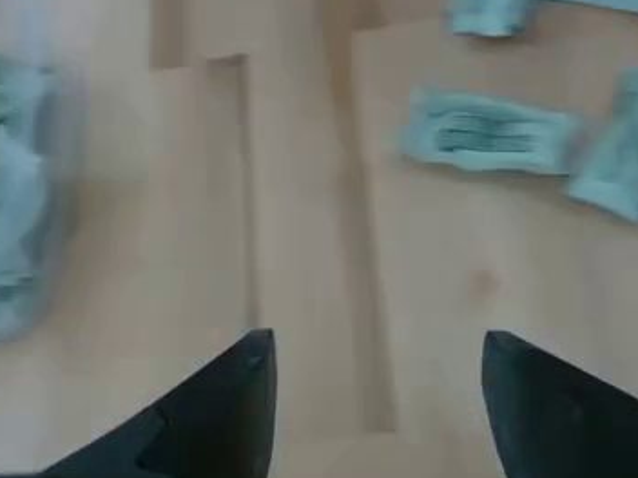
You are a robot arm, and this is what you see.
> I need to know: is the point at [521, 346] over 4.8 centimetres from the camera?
Yes.
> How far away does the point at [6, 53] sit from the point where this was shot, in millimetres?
Approximately 270 millimetres.
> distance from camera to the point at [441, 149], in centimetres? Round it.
Approximately 21 centimetres.
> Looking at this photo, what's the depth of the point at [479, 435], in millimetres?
Approximately 180 millimetres.
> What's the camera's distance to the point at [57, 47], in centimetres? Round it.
Approximately 27 centimetres.
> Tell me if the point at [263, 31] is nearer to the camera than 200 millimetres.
No.
